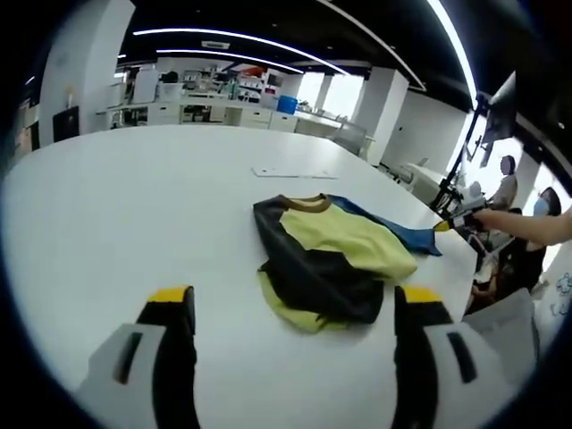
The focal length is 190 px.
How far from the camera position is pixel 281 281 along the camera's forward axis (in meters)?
0.224

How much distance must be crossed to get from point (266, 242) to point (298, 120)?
8.938ft

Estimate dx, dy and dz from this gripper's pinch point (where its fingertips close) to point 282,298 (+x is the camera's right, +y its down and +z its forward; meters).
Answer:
(-0.010, 0.058, 0.089)

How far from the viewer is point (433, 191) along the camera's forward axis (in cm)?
197.4

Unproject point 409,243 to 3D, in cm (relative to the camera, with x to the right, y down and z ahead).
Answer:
(28.2, 8.1, 38.9)

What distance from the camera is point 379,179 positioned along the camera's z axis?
80.7 centimetres

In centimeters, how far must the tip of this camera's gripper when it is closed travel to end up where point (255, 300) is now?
11.2

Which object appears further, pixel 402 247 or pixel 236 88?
pixel 236 88

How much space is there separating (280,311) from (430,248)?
17.06 inches

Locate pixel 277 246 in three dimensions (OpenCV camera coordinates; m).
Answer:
(-0.022, 0.050, 0.261)

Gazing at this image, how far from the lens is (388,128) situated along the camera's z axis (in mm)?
3826

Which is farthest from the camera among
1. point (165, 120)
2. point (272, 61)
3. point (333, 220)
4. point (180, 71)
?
point (272, 61)

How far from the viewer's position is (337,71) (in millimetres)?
4740

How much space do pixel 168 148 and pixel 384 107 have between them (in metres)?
4.337

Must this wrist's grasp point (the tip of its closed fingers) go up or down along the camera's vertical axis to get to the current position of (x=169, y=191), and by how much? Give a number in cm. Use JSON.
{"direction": "up", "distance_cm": 8.9}

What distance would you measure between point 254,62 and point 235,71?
859mm

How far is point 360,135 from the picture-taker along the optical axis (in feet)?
8.682

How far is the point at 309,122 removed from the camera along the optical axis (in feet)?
9.000

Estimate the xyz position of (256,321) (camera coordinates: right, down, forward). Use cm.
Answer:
(-4.1, 12.6, 18.6)

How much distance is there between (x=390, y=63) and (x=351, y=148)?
9.008 feet

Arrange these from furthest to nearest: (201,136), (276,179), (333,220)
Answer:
(201,136)
(276,179)
(333,220)

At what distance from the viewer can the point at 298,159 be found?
0.699 m

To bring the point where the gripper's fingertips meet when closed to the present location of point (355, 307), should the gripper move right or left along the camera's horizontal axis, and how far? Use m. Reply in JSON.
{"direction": "right", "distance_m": 0.076}

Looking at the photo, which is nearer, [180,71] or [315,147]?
[315,147]

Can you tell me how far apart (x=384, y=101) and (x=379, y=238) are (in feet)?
14.140

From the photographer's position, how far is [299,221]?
355 mm
